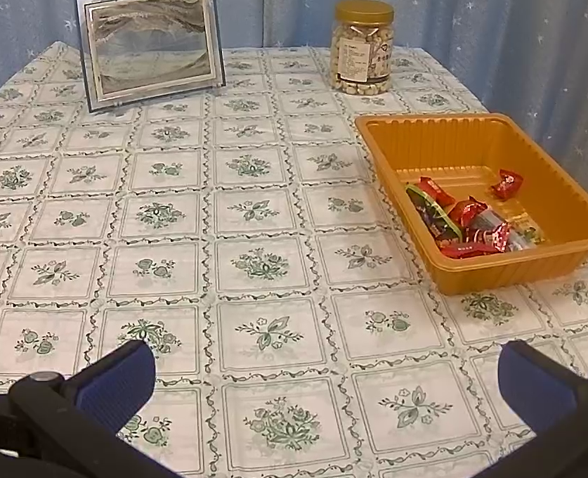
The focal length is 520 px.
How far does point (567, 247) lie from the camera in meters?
0.430

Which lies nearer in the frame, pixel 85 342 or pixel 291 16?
pixel 85 342

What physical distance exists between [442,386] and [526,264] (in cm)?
14.5

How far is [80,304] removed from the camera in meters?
0.448

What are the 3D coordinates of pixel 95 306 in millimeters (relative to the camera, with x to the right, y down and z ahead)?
(-179, 61, 448)

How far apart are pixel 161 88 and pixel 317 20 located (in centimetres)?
43.5

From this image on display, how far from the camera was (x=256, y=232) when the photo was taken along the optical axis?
0.540 meters

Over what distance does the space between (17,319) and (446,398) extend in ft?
1.227

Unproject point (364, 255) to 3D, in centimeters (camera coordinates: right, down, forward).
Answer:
(7.0, 1.6, 51.6)

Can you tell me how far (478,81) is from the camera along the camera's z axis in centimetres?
119.0

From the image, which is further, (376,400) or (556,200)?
(556,200)

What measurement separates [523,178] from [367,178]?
0.192m

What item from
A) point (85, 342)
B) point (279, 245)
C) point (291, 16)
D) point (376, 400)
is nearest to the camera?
point (376, 400)

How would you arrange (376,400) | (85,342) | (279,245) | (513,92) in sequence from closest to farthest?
(376,400) → (85,342) → (279,245) → (513,92)

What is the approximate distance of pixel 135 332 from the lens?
1.404ft

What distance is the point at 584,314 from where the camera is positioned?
17.63 inches

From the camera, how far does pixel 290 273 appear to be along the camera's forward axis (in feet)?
1.621

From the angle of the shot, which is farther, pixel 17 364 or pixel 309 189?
pixel 309 189

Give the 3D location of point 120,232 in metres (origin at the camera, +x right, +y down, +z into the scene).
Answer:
(-0.183, -0.006, 0.532)

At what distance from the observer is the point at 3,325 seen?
419 mm

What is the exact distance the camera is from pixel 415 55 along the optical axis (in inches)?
38.64

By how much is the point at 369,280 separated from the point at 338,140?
26.6cm

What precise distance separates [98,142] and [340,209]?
0.343 meters
